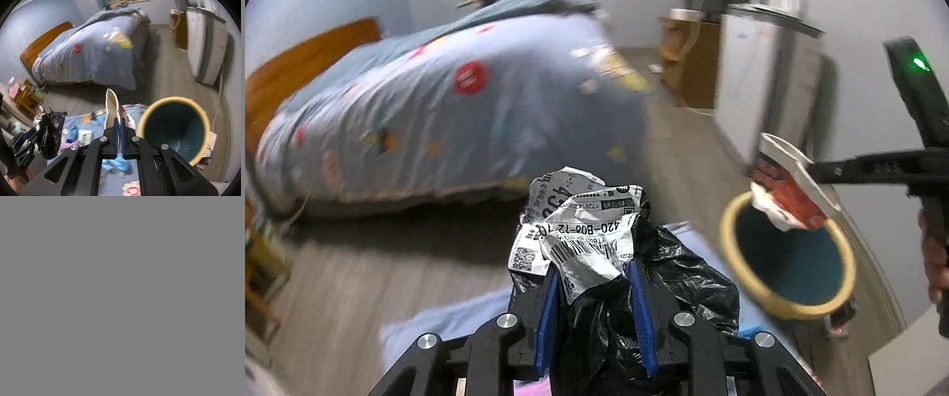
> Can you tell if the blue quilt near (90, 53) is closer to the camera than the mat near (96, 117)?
No.
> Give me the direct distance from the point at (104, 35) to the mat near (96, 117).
Approximately 403 millimetres.
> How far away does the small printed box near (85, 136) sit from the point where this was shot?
Approximately 338 millimetres.
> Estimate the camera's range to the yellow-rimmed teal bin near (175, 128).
Approximately 399 millimetres.
